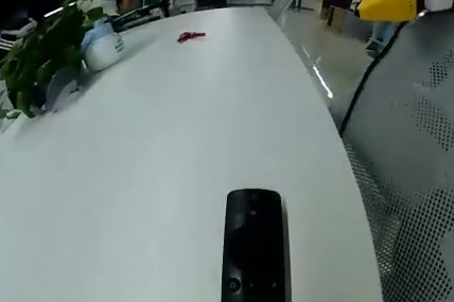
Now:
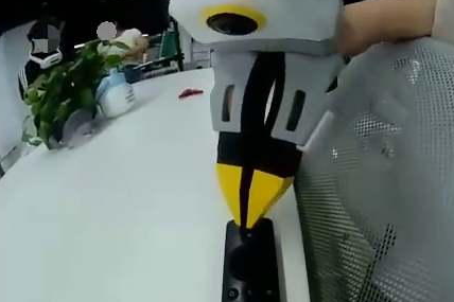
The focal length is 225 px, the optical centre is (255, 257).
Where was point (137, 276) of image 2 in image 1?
[185, 264]
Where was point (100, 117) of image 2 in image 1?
[86, 72]
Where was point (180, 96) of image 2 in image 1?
[179, 40]
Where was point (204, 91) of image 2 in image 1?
[206, 33]
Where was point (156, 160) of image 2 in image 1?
[171, 113]
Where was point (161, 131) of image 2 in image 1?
[168, 79]
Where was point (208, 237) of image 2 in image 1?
hidden
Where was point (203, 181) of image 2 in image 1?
[240, 139]
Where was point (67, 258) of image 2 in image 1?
[81, 248]
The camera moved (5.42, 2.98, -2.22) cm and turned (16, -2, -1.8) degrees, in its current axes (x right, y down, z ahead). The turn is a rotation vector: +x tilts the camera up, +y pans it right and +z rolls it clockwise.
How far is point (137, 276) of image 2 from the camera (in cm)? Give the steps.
Match in image 1: (185, 264)
Lens distortion: too large to triangulate
Depth ≈ 16.9 cm
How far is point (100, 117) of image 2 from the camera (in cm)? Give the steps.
Match in image 1: (86, 72)
Lens distortion: too large to triangulate
Depth ≈ 49.8 cm
